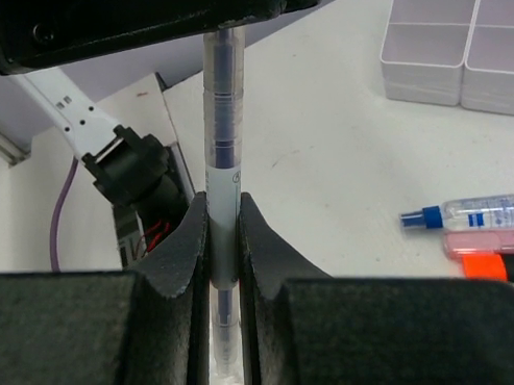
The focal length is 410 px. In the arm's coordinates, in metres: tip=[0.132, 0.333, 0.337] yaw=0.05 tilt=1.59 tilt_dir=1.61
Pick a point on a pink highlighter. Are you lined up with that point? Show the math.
Pink highlighter: at (493, 245)
Going straight down, the gripper lands at: (226, 190)
Offset right in the image ≈ 0.156 m
Offset up in the image ≈ 0.095 m (measured in the arm's xy plane; from this camera angle, the point appears below the landing spot)
Image right, in the arm's axes = (cos(yaw), sin(yaw)) = (cos(0.05), sin(0.05)) = (0.999, 0.050)
Image up, in the arm's axes = (-sin(yaw), cos(yaw)) = (-0.050, 0.999)
Move = offset right × image right + offset up × image up = 0.156 × (0.999, 0.050) + 0.095 × (-0.050, 0.999) = (0.151, 0.103) m
New position = tip + move = (0.132, 0.333) + (0.151, 0.103) = (0.283, 0.436) m
Length of the move = √(0.151² + 0.103²) = 0.183 m
Lined up (within 0.02 m)? 0.183 ≥ 0.02, so no
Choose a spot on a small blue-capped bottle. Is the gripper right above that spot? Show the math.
Small blue-capped bottle: at (488, 211)
Going straight down, the gripper lands at: (226, 190)
Offset right in the image ≈ 0.160 m
Offset up in the image ≈ 0.122 m (measured in the arm's xy plane; from this camera angle, the point appears below the landing spot)
Image right, in the arm's axes = (cos(yaw), sin(yaw)) = (cos(0.05), sin(0.05)) = (0.999, 0.050)
Image up, in the arm's axes = (-sin(yaw), cos(yaw)) = (-0.050, 0.999)
Move = offset right × image right + offset up × image up = 0.160 × (0.999, 0.050) + 0.122 × (-0.050, 0.999) = (0.154, 0.130) m
New position = tip + move = (0.132, 0.333) + (0.154, 0.130) = (0.286, 0.463) m
Length of the move = √(0.154² + 0.130²) = 0.202 m
Lined up (within 0.02 m)? 0.202 ≥ 0.02, so no
